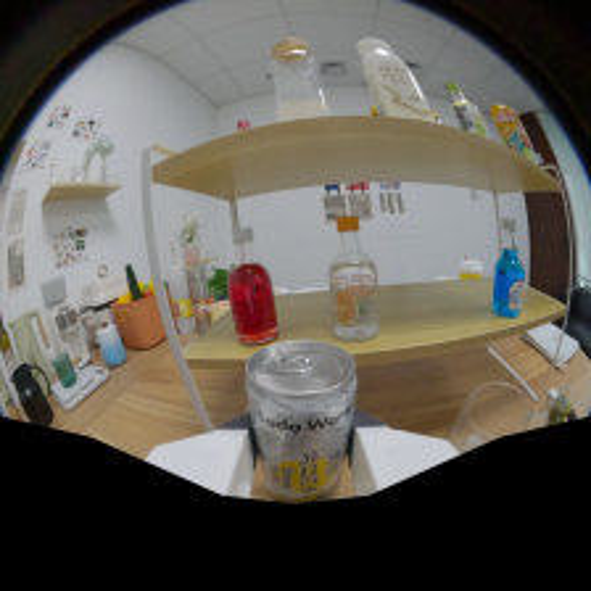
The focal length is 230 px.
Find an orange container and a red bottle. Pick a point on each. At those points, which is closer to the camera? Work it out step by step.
Orange container: pixel (138, 323), depth ≈ 54.0 cm
Red bottle: pixel (249, 283), depth ≈ 18.0 cm
Compare the depths: 18.0 < 54.0
Closer: red bottle
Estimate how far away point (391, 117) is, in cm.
10.9
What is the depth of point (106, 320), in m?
0.546
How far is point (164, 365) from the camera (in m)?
0.478
